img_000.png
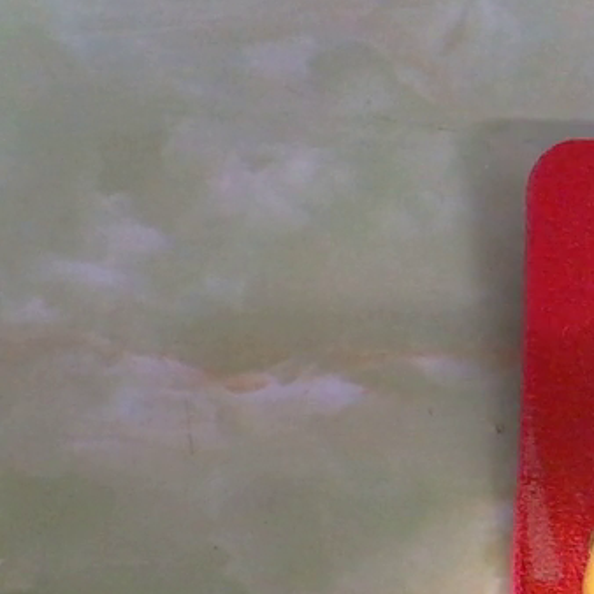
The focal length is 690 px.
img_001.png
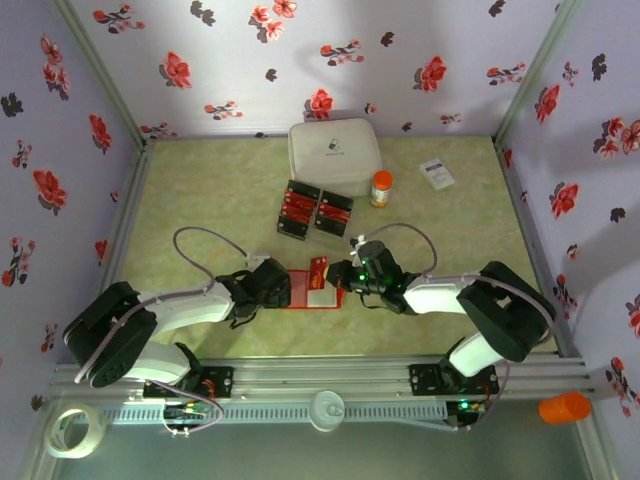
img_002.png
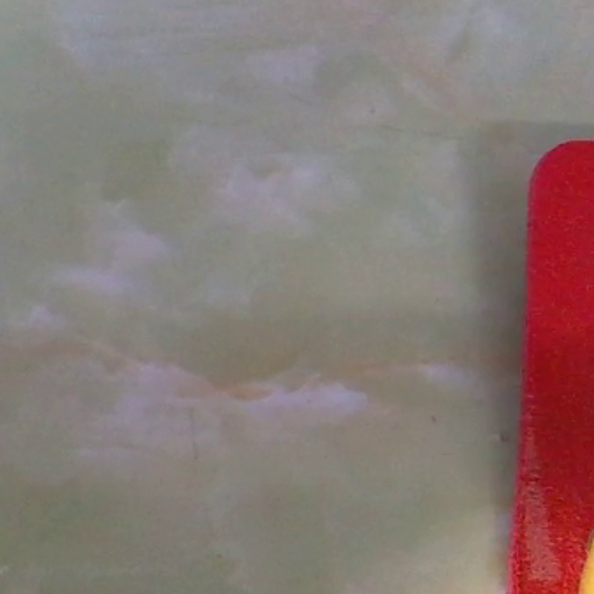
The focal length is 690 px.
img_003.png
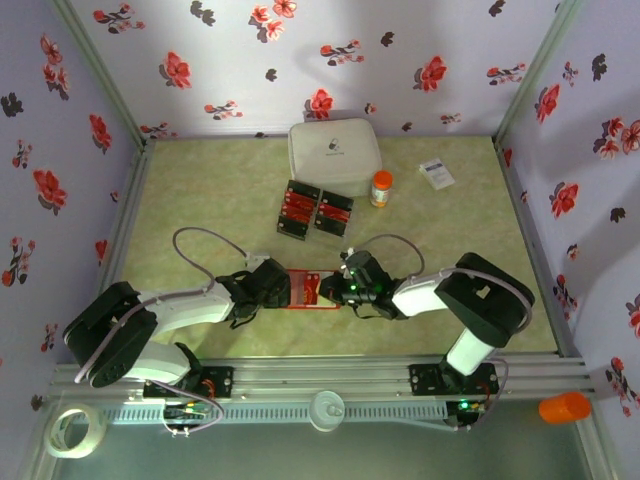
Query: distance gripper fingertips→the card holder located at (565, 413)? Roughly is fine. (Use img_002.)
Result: 2 inches
